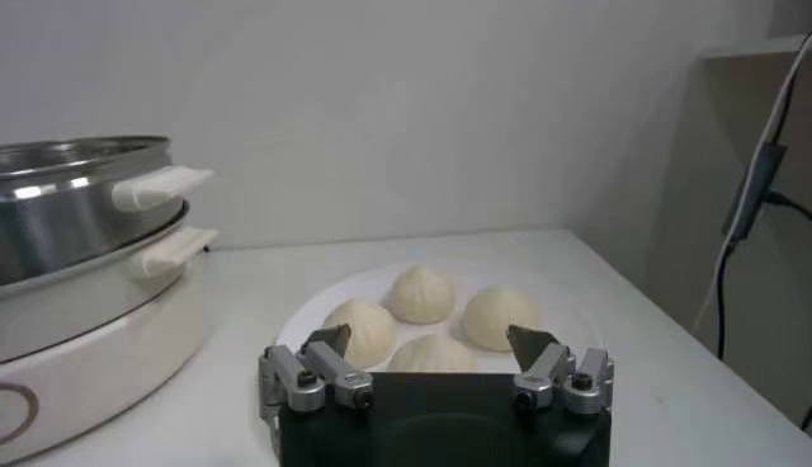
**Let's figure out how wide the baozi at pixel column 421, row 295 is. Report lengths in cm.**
7.4cm.

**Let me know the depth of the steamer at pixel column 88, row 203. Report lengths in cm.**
31.3cm.

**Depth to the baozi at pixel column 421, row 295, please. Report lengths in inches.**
18.3in.

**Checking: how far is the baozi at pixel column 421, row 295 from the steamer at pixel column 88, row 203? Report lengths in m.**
0.310m.

